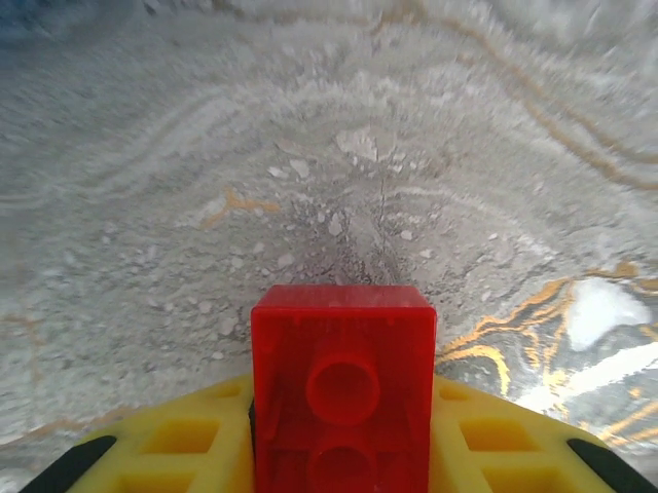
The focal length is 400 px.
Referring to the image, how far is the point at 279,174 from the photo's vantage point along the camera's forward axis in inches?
4.04

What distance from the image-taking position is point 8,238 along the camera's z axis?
0.105 metres

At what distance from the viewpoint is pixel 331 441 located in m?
0.071

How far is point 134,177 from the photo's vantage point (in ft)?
0.339

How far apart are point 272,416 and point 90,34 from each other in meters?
0.102

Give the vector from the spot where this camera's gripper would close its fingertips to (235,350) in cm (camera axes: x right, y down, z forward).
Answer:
(-2.7, -0.8, 1.4)

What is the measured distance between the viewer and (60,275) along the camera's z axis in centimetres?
10.6

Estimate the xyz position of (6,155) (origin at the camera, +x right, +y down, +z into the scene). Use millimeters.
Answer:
(-85, -24, 104)

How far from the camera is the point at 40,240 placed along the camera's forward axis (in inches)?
4.15

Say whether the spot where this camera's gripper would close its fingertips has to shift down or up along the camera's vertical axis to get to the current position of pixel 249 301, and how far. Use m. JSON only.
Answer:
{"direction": "up", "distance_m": 0.021}

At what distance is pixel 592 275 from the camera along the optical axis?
10.3cm

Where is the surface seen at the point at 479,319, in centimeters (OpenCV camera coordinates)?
(3.8, 1.9, 10.4)

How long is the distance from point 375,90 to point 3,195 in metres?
0.100

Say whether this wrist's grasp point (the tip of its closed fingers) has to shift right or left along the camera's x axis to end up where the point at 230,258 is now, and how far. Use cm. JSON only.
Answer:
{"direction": "left", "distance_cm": 2.8}

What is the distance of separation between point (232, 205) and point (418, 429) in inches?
2.67

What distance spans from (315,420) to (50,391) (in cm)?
8.2

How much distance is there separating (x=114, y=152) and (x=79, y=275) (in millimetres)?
34

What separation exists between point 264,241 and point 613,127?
92 millimetres

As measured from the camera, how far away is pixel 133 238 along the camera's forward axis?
10.5 cm

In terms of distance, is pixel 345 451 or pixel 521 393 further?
pixel 521 393

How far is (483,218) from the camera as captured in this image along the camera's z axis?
0.335ft

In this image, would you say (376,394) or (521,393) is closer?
(376,394)

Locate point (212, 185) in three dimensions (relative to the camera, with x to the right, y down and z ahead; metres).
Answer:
(-0.031, -0.016, 0.103)

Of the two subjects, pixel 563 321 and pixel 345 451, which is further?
pixel 563 321

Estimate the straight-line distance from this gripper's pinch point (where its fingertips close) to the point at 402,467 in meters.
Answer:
0.024
